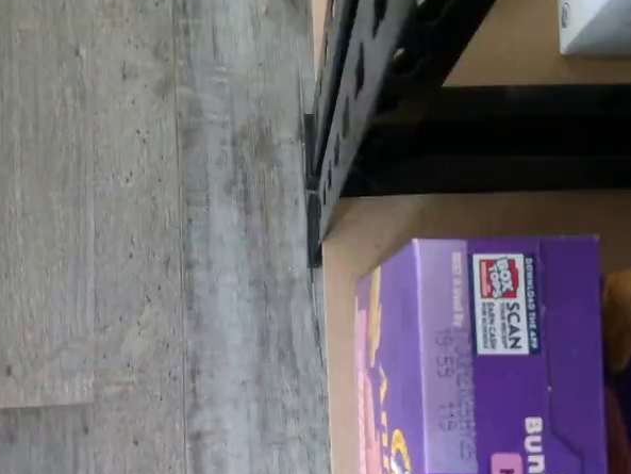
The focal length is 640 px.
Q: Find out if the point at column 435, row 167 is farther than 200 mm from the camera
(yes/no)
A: yes
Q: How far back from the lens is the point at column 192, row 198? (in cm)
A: 43.7 cm.
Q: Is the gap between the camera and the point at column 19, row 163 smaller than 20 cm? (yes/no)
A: no
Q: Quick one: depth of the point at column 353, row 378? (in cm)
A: 35.1 cm, roughly.
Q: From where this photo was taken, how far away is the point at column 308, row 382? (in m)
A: 0.422 m or so.
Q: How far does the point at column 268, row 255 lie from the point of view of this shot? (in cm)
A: Maybe 43.4 cm.
